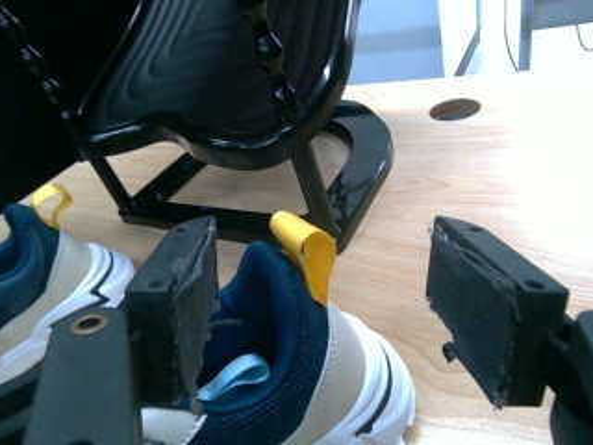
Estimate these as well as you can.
(1) Compare the black shoe rack near (249, 102) with the spot at (540, 312): which one is closer to the camera? Tell me briefly.
Solution: The spot at (540, 312) is in front.
(2) Between the spot at (441, 67) and the spot at (34, 381), which is nearer the lens? Tell me briefly.
Solution: Looks like the spot at (34, 381).
(3) depth of the spot at (353, 319)
Tell me briefly.
Solution: 191 mm from the camera.
(4) The spot at (245, 156) nearer to the lens than the spot at (371, 249)? (yes/no)
Solution: yes
